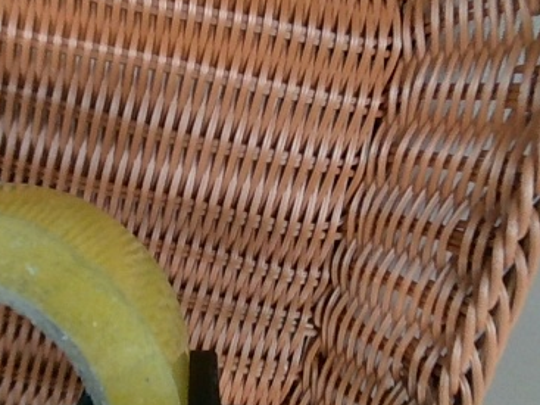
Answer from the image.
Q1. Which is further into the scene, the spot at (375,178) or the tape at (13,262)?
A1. the spot at (375,178)

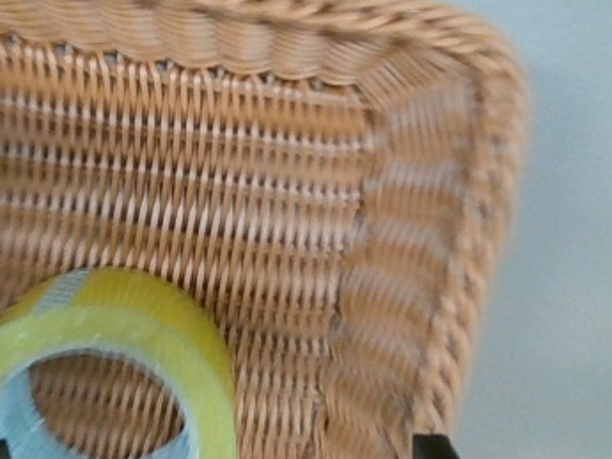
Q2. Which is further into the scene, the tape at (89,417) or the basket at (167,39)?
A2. the tape

